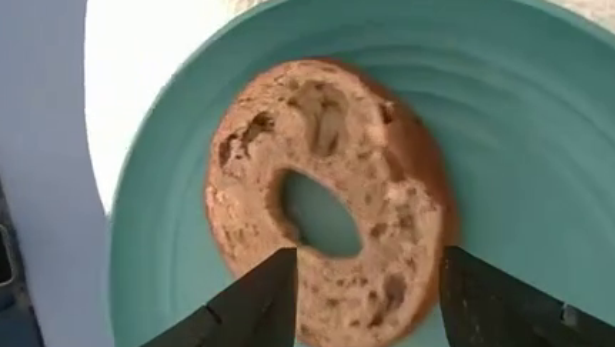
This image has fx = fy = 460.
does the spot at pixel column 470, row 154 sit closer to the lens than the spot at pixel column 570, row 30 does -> No
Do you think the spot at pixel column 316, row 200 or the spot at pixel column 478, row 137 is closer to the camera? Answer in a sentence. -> For the spot at pixel column 316, row 200 versus the spot at pixel column 478, row 137, closer to the camera is the spot at pixel column 478, row 137.
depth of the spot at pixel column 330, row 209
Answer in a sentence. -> As far as I can tell, the spot at pixel column 330, row 209 is 178 millimetres from the camera.
